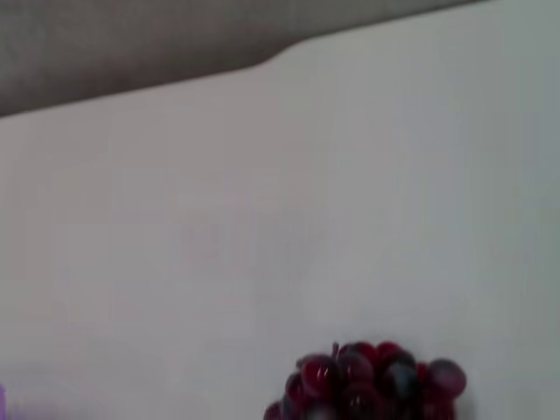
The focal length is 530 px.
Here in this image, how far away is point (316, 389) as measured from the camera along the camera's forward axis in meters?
0.238

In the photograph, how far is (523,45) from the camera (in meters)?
0.442

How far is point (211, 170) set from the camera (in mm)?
452

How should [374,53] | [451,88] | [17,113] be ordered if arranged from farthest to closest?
[17,113]
[374,53]
[451,88]

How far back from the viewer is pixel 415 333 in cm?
31.4

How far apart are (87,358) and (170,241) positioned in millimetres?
101

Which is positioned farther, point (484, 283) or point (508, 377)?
point (484, 283)

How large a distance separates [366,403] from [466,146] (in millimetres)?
230

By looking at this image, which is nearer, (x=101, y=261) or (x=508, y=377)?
(x=508, y=377)

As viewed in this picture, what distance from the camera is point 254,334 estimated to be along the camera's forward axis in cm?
34.3

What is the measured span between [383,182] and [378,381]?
175 mm

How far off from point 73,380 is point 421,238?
0.825 ft

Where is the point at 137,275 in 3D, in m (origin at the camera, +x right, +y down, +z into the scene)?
(-0.112, 0.048, 0.401)

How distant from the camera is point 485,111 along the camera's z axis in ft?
1.339

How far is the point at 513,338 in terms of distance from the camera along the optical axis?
0.974 ft

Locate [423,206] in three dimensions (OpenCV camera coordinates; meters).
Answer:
(0.096, -0.003, 0.369)

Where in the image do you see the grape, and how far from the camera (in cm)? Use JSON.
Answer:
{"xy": [367, 378], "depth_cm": 24.2}

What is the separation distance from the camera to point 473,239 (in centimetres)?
34.2
